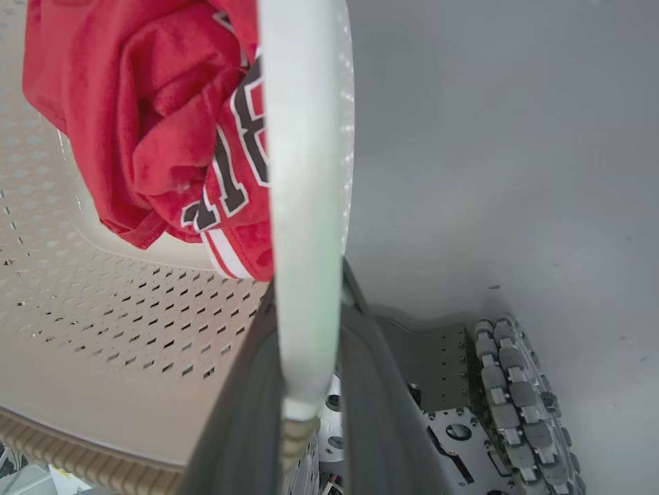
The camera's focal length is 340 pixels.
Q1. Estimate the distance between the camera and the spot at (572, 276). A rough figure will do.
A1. 431 millimeters

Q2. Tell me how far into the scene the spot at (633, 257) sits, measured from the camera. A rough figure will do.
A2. 403 millimeters

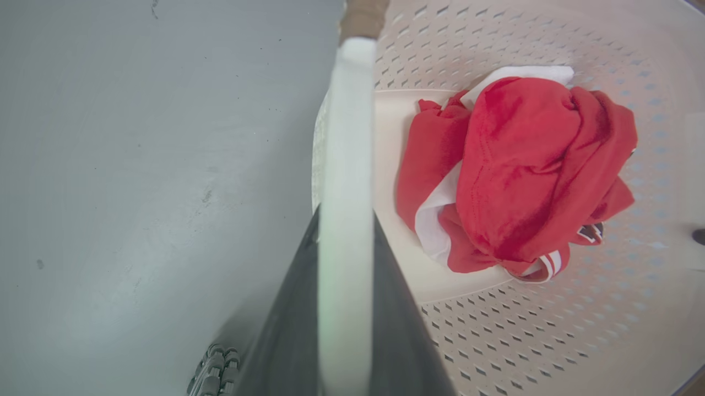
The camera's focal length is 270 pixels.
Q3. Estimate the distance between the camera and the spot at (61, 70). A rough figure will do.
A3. 357 millimeters

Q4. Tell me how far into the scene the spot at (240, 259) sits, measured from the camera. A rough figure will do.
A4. 421 millimeters

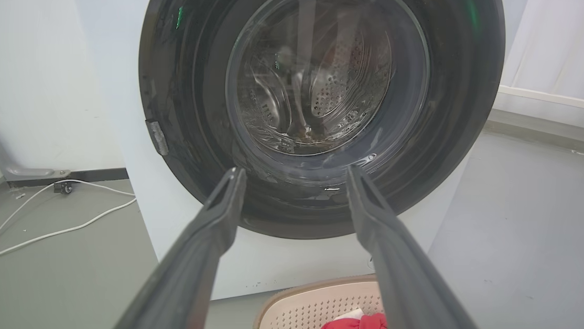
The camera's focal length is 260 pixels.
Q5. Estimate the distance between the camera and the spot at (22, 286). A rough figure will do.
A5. 652 millimeters

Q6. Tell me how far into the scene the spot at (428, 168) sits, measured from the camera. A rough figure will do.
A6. 439 millimeters

